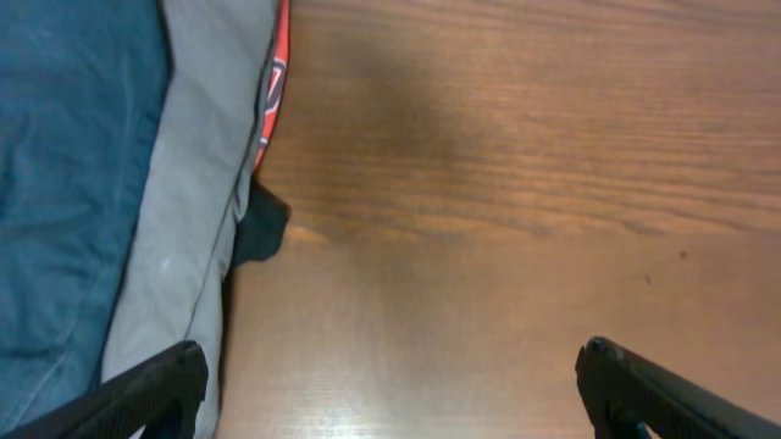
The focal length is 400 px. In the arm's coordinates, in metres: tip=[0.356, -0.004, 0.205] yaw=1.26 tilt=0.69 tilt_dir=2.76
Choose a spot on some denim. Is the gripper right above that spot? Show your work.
Denim: at (82, 46)
Spot straight below the gripper: (373, 329)
Error right in the picture ≈ -0.215 m
Error up in the picture ≈ 0.194 m
Picture right, in the arm's axes = (cos(yaw), sin(yaw)) = (cos(1.26), sin(1.26)) = (0.306, 0.952)
Picture up, in the arm's axes = (-sin(yaw), cos(yaw)) = (-0.952, 0.306)
Move = error right × picture right + error up × picture up = -0.215 × (0.306, 0.952) + 0.194 × (-0.952, 0.306) = (-0.250, -0.145) m
Goal = tip + move = (0.356, -0.004) + (-0.250, -0.145) = (0.106, -0.149) m
Length of the move = √((-0.250)² + (-0.145)²) = 0.289 m
Lined up (within 0.02 m)? 0.289 ≥ 0.02, so no
